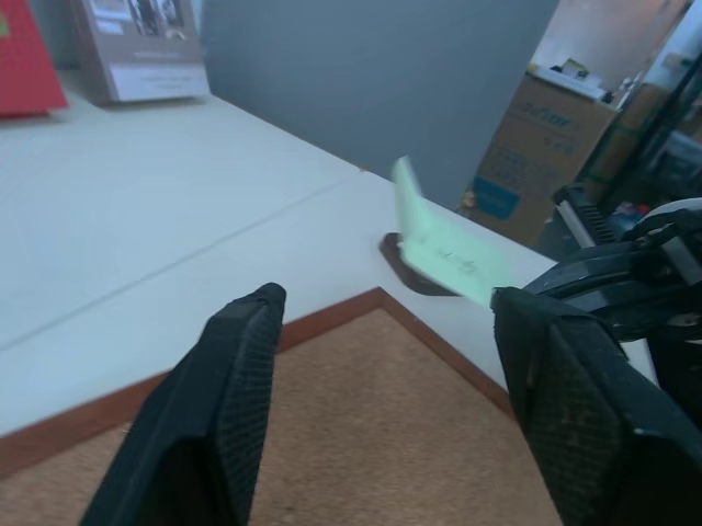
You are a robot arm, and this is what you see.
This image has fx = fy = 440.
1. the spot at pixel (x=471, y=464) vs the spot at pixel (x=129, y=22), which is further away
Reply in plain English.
Comparing how far the spot at pixel (x=471, y=464) and the spot at pixel (x=129, y=22) are from the camera, the farther is the spot at pixel (x=129, y=22).
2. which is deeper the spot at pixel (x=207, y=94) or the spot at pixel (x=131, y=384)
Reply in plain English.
Looking at the spot at pixel (x=207, y=94) and the spot at pixel (x=131, y=384), the one further back is the spot at pixel (x=207, y=94).
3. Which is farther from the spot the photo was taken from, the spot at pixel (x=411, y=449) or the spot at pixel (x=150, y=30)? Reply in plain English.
Depth comparison of the spot at pixel (x=411, y=449) and the spot at pixel (x=150, y=30): the farther is the spot at pixel (x=150, y=30).
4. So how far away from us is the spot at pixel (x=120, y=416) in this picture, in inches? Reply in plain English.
The spot at pixel (x=120, y=416) appears at a camera distance of 8.0 inches.
